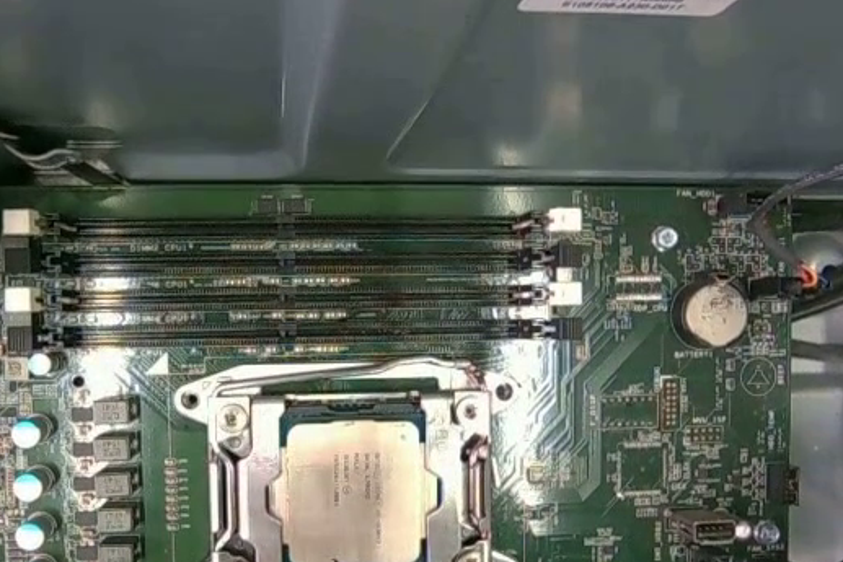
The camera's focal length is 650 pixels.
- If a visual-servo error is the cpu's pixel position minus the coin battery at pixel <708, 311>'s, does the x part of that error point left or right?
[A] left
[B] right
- A
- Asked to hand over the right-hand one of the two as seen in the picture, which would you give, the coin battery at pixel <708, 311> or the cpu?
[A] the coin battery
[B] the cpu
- A
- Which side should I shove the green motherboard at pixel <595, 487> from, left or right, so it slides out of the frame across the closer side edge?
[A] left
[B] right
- A
